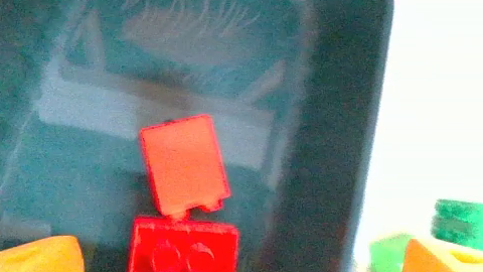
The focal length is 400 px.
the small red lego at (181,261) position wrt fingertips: left by 2.7 cm, down by 7.0 cm, forward by 6.4 cm
